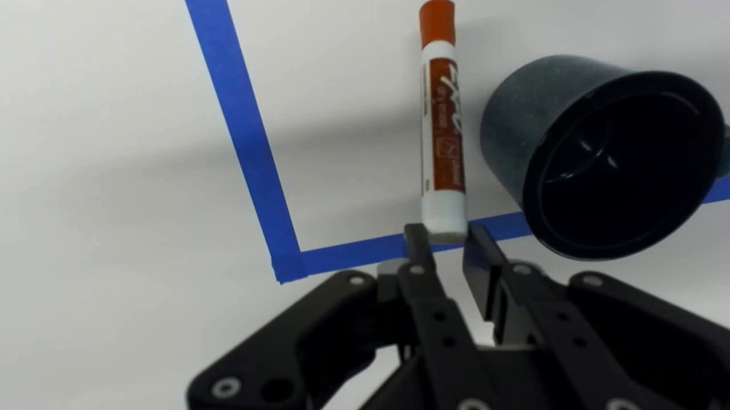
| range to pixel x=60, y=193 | 29.3 cm |
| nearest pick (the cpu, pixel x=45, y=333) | not visible |
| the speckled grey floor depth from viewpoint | not in this picture |
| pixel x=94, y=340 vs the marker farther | pixel x=94, y=340 |
